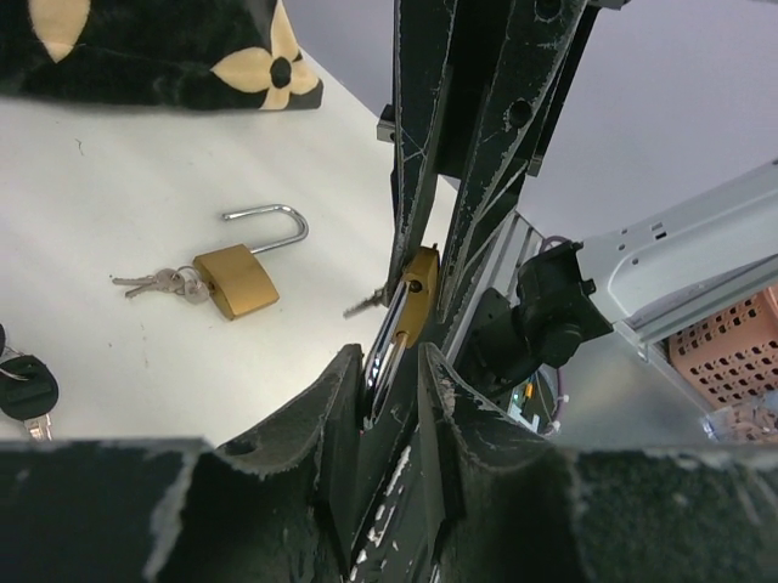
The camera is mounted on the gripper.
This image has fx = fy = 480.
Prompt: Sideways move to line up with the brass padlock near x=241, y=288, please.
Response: Left 4.5 inches.

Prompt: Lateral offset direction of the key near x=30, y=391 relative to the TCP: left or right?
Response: Left.

